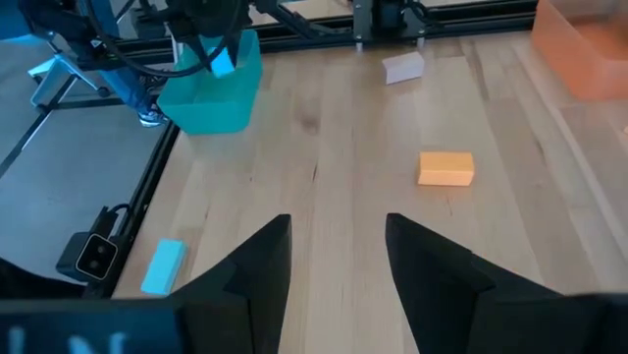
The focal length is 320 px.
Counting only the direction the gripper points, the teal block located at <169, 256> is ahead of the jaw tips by 22.5 centimetres.
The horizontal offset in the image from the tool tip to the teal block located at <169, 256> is 18.2 centimetres left.
